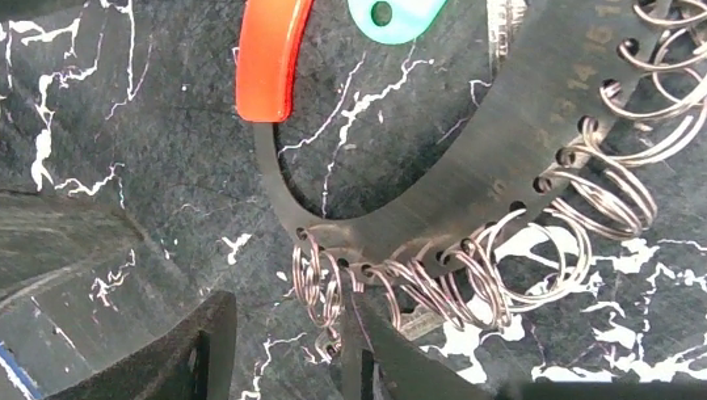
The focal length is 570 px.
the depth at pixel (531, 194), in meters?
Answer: roughly 0.137 m
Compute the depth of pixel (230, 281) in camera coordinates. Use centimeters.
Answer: roughly 19.8 cm
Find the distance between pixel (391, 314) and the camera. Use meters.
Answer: roughly 0.168 m
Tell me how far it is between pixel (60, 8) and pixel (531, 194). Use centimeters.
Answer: roughly 14.0 cm
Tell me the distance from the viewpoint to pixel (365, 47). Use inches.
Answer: roughly 5.8 in
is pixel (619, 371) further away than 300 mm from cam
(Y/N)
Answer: N
